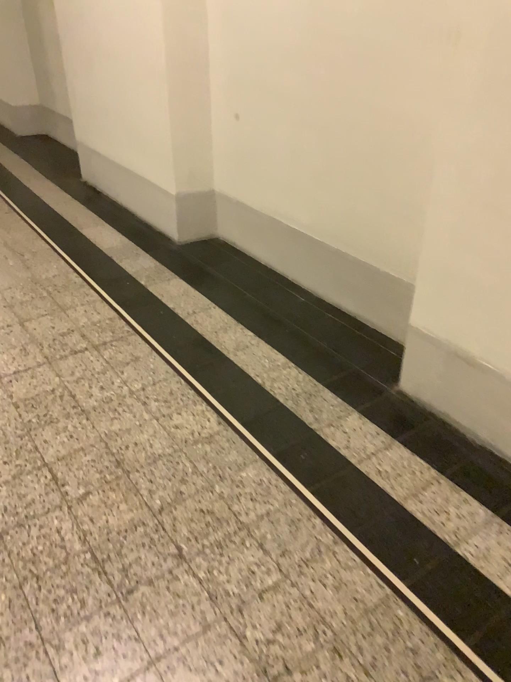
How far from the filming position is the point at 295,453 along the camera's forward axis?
195 cm

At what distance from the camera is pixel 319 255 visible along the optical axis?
285cm

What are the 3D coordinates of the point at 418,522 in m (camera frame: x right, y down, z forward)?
(0.49, 0.57, 1.71)

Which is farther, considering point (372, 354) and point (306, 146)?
point (306, 146)

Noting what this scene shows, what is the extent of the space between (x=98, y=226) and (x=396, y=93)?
230cm

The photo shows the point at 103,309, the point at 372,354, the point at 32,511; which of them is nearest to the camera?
the point at 32,511

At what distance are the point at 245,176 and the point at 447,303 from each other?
167 cm

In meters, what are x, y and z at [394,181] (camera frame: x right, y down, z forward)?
(0.56, -0.61, 2.29)

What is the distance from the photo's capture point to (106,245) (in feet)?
11.6

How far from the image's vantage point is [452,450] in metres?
1.97

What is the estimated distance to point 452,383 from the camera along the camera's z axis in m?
2.00

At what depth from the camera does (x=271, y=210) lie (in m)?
3.09

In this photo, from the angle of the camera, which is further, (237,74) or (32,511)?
(237,74)

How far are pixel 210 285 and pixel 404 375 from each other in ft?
4.14

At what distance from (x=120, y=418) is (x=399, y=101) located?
159 cm

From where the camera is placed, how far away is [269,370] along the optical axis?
237 cm

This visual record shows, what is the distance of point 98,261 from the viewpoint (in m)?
3.33

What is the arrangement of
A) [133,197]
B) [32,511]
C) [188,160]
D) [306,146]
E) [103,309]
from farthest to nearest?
1. [133,197]
2. [188,160]
3. [103,309]
4. [306,146]
5. [32,511]

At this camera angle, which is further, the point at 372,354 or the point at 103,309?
the point at 103,309

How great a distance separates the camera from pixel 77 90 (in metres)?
4.27

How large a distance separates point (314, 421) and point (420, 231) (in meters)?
0.85

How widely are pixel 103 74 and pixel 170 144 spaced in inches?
40.5

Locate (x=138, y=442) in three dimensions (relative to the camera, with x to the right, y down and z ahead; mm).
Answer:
(-412, 385, 2012)
